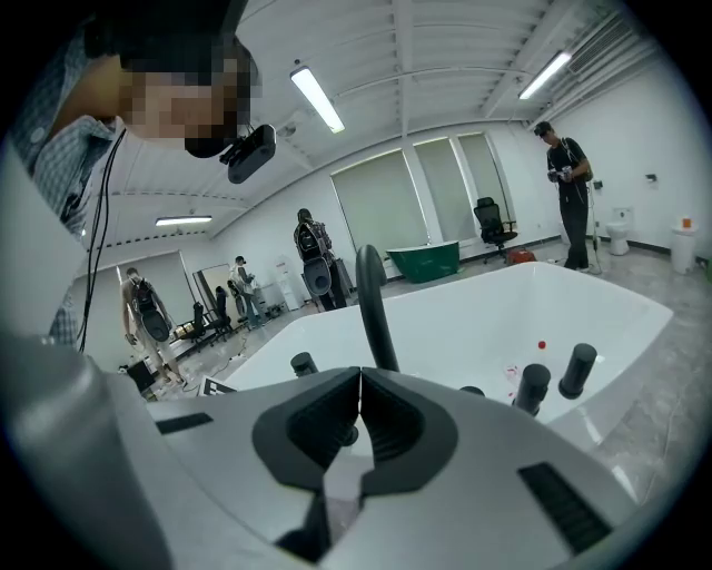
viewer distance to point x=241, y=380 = 1.8 ft
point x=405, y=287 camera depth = 9.2 ft
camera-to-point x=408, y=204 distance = 10.0 ft
